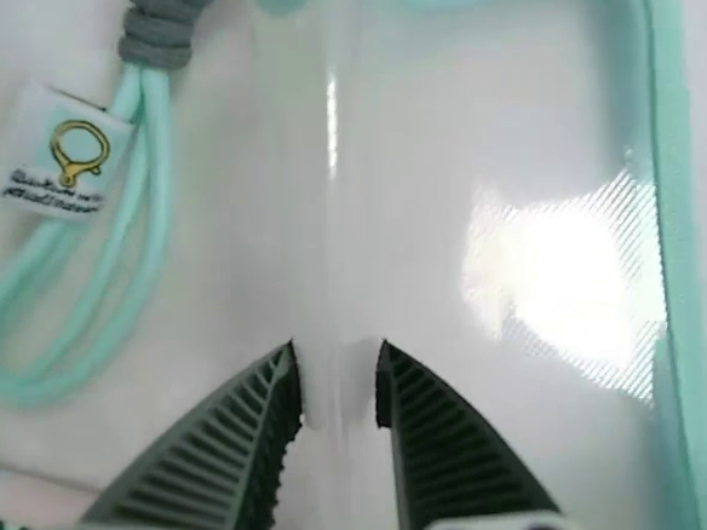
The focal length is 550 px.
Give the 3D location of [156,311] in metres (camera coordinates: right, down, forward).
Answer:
(-0.059, 0.014, 0.163)

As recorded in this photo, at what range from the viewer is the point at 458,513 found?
8.2 cm

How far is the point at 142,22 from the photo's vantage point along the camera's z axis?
145 mm

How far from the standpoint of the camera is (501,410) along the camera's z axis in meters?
0.172

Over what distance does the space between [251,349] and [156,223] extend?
1.83 inches

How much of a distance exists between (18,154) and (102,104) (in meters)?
0.026

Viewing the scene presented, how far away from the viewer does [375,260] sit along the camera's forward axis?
159 millimetres

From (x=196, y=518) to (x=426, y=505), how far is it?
3.5 centimetres

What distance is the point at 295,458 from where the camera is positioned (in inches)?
6.35

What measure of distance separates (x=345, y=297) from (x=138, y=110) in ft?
0.260

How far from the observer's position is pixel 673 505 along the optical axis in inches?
7.23

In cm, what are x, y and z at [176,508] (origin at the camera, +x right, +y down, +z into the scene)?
(-2.7, 3.7, 8.2)

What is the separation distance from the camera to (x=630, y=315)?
0.173 m

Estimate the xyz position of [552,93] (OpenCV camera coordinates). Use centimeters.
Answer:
(5.8, -5.0, 16.1)

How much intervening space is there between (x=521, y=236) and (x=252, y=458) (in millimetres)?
109

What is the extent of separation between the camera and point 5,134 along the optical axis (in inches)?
6.01

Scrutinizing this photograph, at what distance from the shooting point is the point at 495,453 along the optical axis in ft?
0.303

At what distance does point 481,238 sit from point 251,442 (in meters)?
0.099
